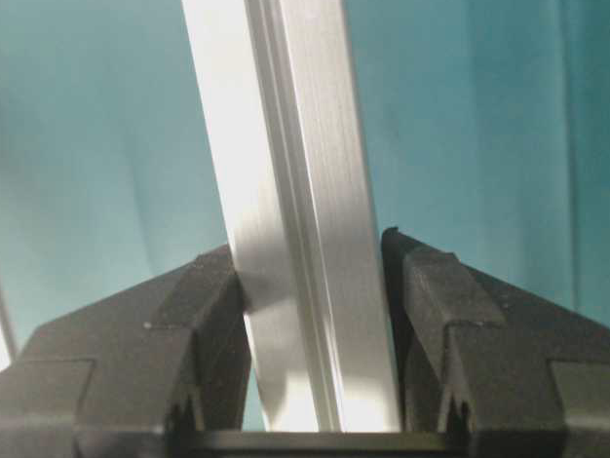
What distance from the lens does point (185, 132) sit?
46.7cm

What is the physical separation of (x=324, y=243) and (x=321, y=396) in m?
0.033

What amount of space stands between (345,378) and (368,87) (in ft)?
1.187

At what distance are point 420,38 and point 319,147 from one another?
36.7cm

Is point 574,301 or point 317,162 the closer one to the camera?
point 317,162

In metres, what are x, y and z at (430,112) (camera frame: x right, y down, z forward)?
(0.091, -0.085, 0.465)

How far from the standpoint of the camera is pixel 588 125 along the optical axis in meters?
0.458

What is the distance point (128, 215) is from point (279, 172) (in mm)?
394

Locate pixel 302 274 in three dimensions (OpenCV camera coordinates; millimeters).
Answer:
(0, 9, 123)

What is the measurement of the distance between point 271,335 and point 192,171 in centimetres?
36.3

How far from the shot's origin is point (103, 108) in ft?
1.532

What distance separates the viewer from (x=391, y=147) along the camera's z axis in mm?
473

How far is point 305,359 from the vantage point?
0.415 ft

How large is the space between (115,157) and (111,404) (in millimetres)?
428

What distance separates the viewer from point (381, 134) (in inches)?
18.54

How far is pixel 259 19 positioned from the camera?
0.363ft

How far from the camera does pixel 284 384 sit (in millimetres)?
129

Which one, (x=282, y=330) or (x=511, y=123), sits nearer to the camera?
(x=282, y=330)

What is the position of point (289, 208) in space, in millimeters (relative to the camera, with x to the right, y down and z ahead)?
(-3, -4, 119)

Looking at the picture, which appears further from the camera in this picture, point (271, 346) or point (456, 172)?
point (456, 172)

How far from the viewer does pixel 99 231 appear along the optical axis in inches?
19.42
